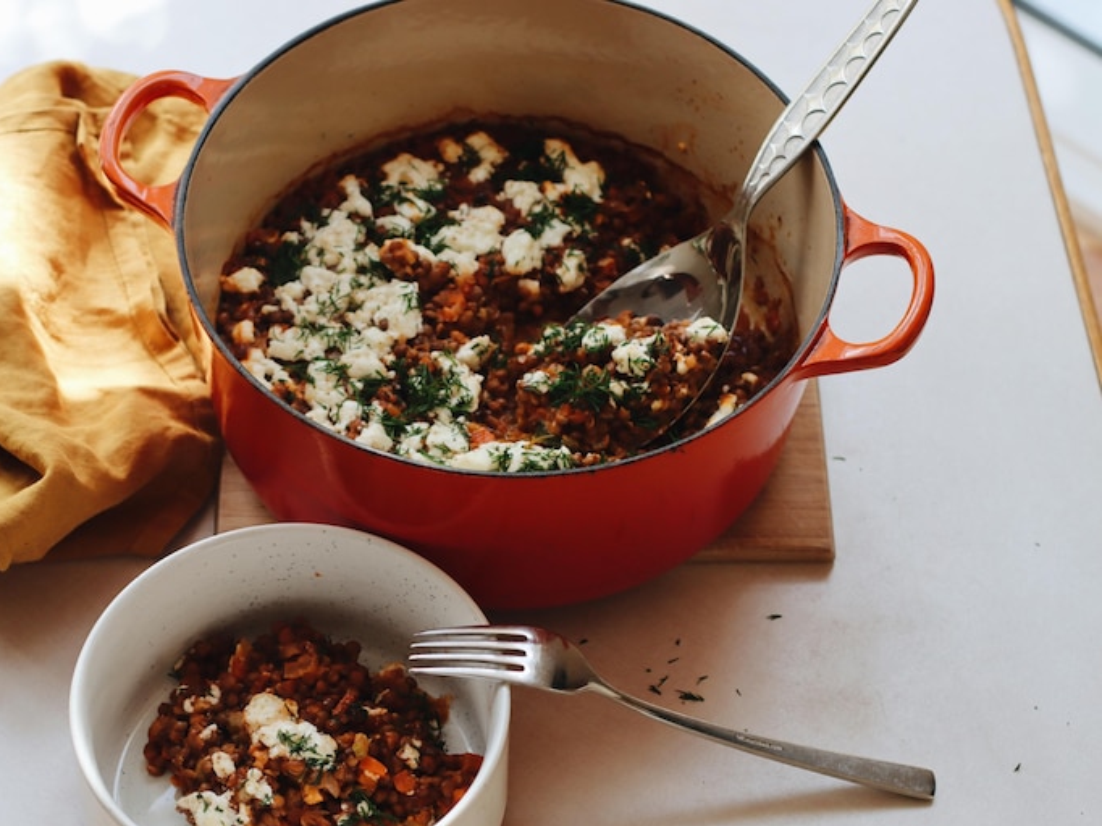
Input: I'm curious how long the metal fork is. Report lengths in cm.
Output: Around 18.6 cm long.
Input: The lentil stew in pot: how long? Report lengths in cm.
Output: About 22.4 cm.
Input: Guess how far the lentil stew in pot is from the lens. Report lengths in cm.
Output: Close to 95.6 cm.
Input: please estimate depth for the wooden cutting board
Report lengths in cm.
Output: It's 91.8 cm away.
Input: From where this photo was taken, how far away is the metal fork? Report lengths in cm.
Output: Its depth is about 85.1 cm.
